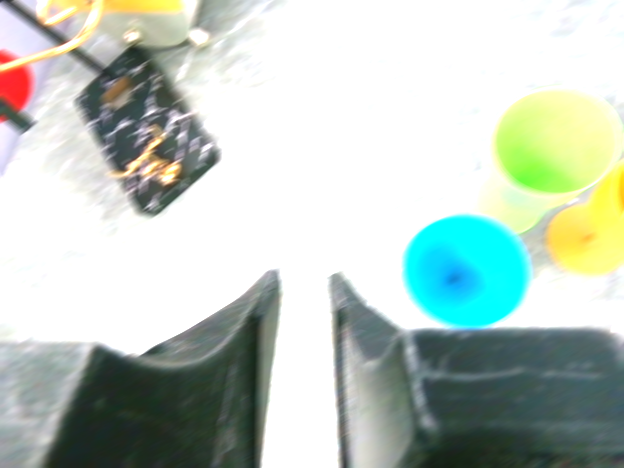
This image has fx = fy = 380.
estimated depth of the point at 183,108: 55 centimeters
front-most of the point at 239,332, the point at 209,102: The point at 239,332
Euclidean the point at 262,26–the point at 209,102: 14 centimeters
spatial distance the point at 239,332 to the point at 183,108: 54 centimeters
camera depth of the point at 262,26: 57 centimeters
